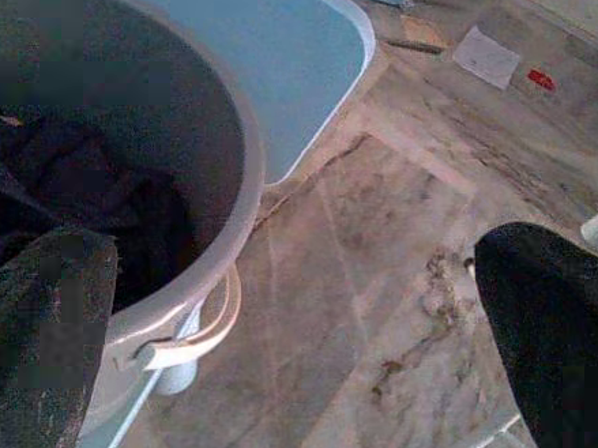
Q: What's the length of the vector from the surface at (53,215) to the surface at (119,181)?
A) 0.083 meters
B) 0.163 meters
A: A) 0.083 meters
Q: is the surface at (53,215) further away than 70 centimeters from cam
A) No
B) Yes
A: A) No
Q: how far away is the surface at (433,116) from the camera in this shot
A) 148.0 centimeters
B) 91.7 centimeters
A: A) 148.0 centimeters
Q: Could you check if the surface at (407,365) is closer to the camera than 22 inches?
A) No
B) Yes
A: A) No
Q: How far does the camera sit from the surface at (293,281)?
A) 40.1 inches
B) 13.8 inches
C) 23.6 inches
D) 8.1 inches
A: A) 40.1 inches
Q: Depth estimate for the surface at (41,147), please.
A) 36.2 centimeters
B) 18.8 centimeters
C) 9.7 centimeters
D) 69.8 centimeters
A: A) 36.2 centimeters
